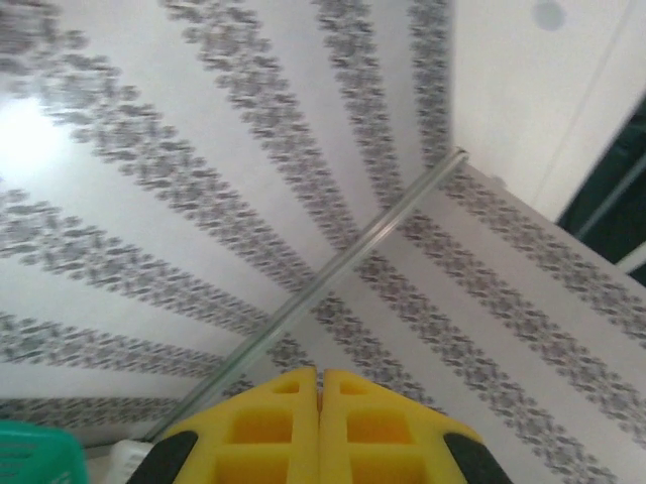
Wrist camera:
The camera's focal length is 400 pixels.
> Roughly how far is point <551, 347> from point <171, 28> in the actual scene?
The distance is about 31.0in.
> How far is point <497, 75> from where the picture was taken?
The camera is 85.8in from point <497, 75>.
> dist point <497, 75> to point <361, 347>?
Around 78.5in.
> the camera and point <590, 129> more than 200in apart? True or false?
False.
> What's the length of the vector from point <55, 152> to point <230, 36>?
7.6in or so.
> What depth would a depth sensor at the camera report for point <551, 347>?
Close to 28.9in.
